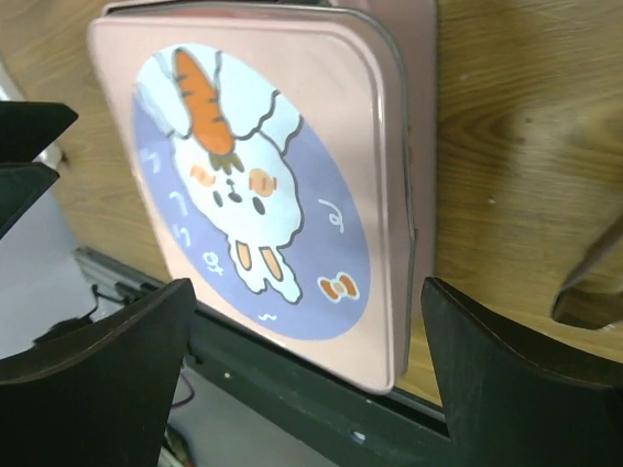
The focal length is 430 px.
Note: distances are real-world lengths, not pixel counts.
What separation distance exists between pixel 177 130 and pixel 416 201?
0.122m

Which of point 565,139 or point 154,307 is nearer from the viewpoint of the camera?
point 154,307

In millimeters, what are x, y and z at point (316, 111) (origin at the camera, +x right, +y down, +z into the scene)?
(2, -42, 149)

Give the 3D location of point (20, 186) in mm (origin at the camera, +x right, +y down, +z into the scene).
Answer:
(-157, -25, 234)

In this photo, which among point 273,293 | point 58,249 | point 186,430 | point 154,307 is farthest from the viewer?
point 186,430

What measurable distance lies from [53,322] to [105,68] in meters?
0.748

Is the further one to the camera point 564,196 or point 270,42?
point 564,196

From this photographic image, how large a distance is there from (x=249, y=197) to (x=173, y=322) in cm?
8.8

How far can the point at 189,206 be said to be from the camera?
0.250 meters

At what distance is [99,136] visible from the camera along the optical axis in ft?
1.570

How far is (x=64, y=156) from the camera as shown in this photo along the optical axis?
0.601m

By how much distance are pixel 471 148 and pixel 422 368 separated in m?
0.157

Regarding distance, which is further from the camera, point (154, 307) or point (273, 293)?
point (273, 293)

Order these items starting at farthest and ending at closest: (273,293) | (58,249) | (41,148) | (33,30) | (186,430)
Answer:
1. (186,430)
2. (58,249)
3. (33,30)
4. (41,148)
5. (273,293)

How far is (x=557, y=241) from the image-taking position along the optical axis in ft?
0.595

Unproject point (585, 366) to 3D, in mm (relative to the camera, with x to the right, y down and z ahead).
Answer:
(46, 22, 70)

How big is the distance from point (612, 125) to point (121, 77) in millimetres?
225

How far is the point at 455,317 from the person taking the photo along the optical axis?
112 mm

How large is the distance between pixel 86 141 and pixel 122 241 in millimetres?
146

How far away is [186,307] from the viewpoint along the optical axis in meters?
0.145

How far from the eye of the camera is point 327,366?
0.242 meters

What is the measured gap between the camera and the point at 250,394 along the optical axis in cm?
52.1

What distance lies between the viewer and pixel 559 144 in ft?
0.535
